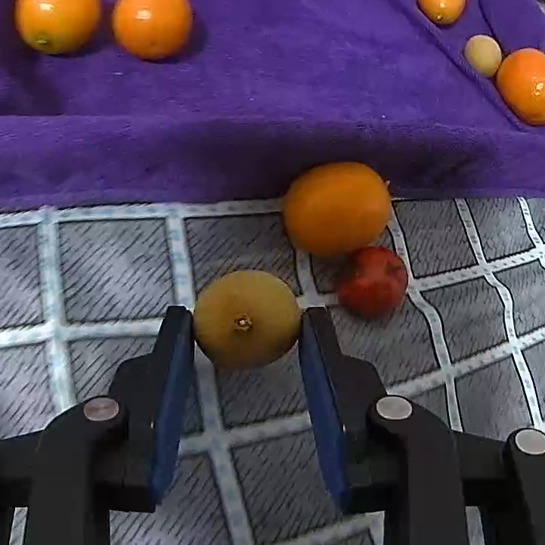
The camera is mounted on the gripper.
Input: Horizontally in the image, is the small oval orange fruit seen at (57, 13) on the left or the right of the small yellow fruit seen at (246, 317)?
Output: left
Input: The small oval orange fruit seen at (57, 13) doesn't move. Which way, right or left, does the purple towel seen at (313, 58) need to travel in the image to reach it?
Output: left
Input: Relative to where the small yellow fruit seen at (246, 317) is in the frame, is the small oval orange fruit seen at (57, 13) up or down?
Output: up
Input: which direction in depth does the purple towel seen at (313, 58) travel to get to the small yellow fruit seen at (246, 317): farther from the camera or closer to it?
Output: closer
Input: Which vertical direction in the image is the small yellow fruit seen at (246, 317) from the purple towel seen at (313, 58)? Answer up or down.
Output: down
Input: Hey, can you tell me if the small yellow fruit seen at (246, 317) is narrower than 1cm?
Output: no
